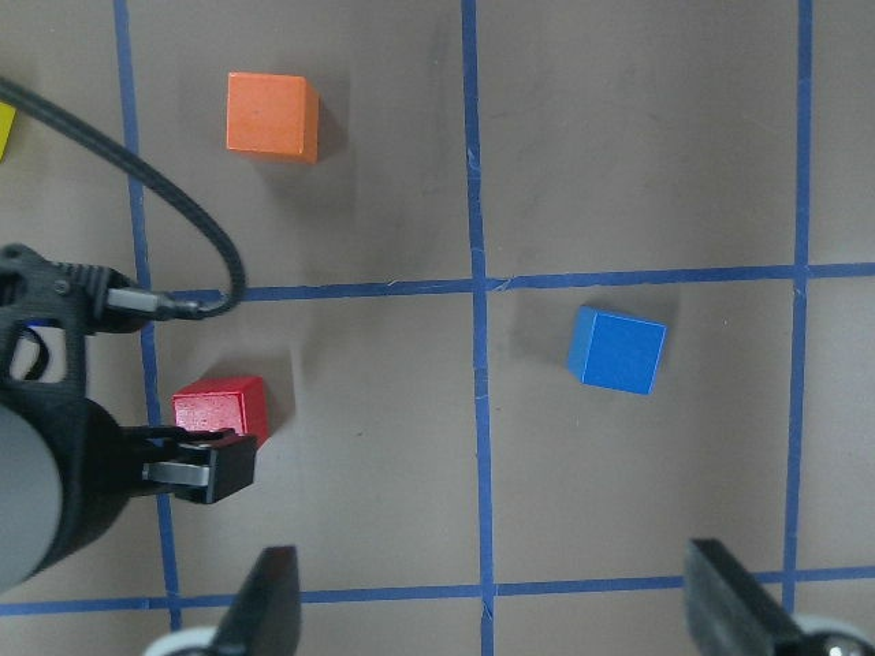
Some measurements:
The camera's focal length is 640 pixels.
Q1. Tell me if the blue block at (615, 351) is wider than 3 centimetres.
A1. yes

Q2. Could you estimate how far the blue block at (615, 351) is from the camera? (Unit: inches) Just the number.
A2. 16.7

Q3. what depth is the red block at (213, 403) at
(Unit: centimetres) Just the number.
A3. 42.6

